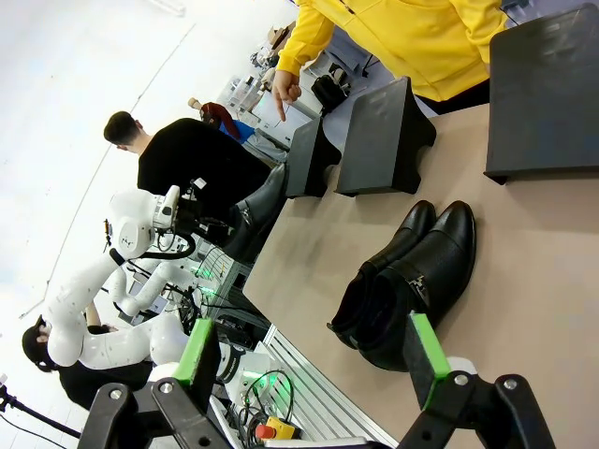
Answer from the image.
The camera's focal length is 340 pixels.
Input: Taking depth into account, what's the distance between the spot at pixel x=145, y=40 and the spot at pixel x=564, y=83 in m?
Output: approximately 5.2 m
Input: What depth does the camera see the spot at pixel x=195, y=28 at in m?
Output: approximately 4.3 m
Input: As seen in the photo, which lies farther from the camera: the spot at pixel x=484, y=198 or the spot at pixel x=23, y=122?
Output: the spot at pixel x=23, y=122
